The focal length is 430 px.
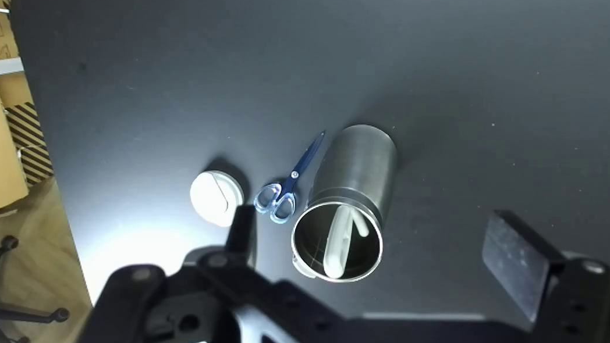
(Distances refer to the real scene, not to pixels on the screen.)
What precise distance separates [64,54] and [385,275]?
1.962 feet

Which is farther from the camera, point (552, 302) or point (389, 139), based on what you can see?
point (389, 139)

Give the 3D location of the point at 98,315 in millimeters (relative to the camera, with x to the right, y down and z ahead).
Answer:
(-45, 31, 91)

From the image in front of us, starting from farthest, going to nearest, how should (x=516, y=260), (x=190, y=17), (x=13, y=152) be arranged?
1. (x=13, y=152)
2. (x=190, y=17)
3. (x=516, y=260)

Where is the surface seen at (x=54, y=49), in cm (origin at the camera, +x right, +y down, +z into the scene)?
(-38.4, -18.7, 64.6)

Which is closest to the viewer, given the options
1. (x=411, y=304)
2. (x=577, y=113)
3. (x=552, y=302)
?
(x=552, y=302)

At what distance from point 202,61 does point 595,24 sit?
1.570 ft

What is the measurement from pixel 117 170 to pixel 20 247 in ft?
5.340

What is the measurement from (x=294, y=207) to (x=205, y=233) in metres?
0.172

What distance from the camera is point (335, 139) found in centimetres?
57.4

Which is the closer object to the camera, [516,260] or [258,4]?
[516,260]

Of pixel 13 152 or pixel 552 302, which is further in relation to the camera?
pixel 13 152

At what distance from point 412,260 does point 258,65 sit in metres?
0.362

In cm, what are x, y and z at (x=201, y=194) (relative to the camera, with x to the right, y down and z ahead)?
(-16.2, 3.6, 66.4)

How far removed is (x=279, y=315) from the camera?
0.087 m

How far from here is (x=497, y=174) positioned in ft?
1.855

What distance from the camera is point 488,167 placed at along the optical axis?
56.5 cm

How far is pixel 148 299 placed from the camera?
97 millimetres

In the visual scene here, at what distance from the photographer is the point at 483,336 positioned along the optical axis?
0.092 metres

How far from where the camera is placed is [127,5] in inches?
23.38

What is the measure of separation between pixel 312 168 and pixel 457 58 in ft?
0.785

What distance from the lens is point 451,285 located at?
644 mm

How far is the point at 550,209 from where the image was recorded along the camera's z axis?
1.864ft
